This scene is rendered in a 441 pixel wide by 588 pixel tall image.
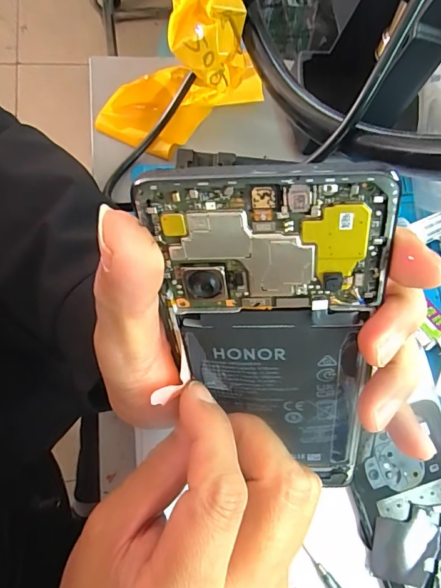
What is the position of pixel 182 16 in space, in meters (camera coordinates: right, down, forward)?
(-0.020, -0.167, 0.267)

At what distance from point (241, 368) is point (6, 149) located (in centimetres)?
20.2

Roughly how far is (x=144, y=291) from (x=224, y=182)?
1.51 inches

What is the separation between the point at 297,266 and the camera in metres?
0.129

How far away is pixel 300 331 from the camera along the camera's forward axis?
0.142 m

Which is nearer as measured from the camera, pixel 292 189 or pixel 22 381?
pixel 292 189

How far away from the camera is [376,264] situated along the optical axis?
0.412ft

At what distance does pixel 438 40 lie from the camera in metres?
0.248

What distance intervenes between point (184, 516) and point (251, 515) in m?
0.024

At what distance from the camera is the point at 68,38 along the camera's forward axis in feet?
4.423

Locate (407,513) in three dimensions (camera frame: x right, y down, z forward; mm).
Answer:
(119, 139, 241)

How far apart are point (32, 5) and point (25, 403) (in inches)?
53.76

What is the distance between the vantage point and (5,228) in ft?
0.803

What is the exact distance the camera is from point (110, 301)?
0.417ft

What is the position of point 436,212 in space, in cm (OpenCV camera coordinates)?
(16.6, -6.2, 30.3)

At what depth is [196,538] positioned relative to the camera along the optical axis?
12.6 centimetres

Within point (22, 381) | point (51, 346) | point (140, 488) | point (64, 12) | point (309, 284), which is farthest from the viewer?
point (64, 12)

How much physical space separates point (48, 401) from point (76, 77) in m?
1.190

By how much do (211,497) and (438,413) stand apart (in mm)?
201

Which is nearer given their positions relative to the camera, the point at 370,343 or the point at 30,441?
the point at 370,343

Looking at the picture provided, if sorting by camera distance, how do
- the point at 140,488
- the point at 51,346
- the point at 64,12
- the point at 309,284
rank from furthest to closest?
the point at 64,12 → the point at 51,346 → the point at 140,488 → the point at 309,284

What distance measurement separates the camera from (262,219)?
122mm

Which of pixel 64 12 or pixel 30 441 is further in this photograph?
pixel 64 12
